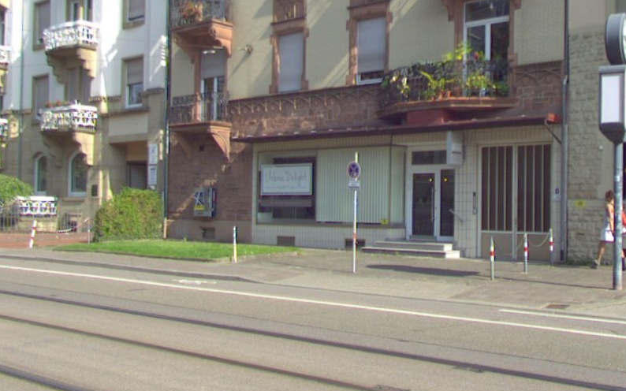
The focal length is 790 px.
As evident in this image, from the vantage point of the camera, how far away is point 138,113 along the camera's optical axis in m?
31.3

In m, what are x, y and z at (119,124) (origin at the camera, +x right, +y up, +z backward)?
(-7.91, 2.81, -32.55)

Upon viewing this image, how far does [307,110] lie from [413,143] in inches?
175

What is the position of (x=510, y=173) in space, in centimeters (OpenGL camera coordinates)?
(535, 58, -2102)

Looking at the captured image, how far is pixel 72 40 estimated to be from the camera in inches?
1369

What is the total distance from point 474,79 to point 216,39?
10.7 m

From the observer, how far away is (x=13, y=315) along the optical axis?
1052cm

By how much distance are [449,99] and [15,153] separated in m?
25.4

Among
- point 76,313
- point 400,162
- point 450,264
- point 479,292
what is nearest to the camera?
point 76,313

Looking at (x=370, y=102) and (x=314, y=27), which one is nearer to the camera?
(x=370, y=102)

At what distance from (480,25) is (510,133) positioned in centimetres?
320

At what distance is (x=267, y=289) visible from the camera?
16.3 metres

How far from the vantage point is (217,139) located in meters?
28.0

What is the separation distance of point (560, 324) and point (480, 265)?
8607 mm

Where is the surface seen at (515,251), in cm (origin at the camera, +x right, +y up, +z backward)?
(544, -145, -2091)

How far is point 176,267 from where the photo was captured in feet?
67.2

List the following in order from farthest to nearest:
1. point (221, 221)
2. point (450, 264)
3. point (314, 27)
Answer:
point (221, 221)
point (314, 27)
point (450, 264)

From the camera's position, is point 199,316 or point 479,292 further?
point 479,292

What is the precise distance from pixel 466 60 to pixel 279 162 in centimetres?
924

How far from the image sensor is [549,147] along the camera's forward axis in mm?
20247

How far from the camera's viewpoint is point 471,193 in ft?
70.8

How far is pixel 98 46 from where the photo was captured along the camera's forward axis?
33.5 metres

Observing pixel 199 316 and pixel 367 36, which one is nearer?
pixel 199 316
